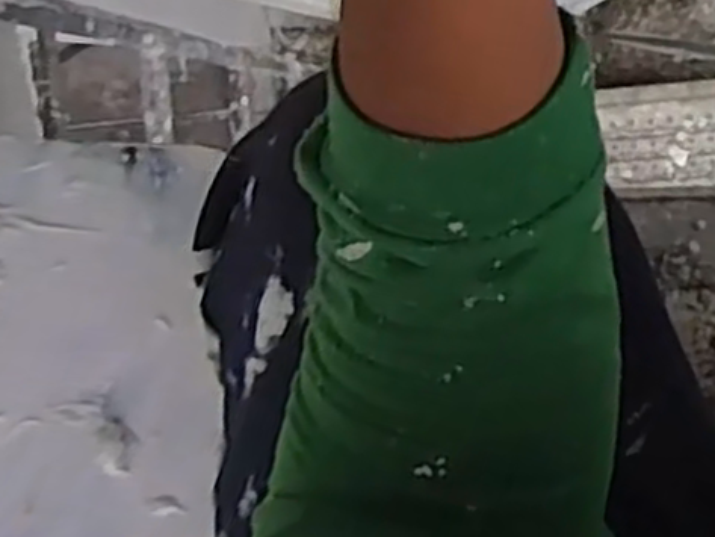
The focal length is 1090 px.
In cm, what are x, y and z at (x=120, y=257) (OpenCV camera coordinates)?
(-16.9, -1.1, 81.6)

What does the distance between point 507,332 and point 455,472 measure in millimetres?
50

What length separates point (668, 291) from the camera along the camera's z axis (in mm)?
767

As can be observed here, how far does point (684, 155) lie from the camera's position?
2.819m

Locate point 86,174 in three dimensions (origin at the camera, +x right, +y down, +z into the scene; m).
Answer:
(-0.194, -0.071, 0.815)

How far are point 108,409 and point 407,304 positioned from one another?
595 millimetres

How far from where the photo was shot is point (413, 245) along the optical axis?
0.872 ft

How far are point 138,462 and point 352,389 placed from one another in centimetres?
55.8

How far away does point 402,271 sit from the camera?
272 millimetres

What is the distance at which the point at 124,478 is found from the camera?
84.1cm

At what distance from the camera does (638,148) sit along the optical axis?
2.827 metres

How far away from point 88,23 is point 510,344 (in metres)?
1.173

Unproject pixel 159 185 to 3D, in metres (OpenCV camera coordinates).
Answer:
(-0.139, -0.062, 0.799)

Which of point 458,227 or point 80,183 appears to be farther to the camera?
point 80,183

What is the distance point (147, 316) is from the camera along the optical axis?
2.678 ft

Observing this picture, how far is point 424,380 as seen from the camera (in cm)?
29.7

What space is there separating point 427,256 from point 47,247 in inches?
24.15

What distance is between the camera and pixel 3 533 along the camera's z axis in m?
0.848

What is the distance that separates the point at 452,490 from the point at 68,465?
0.571 metres
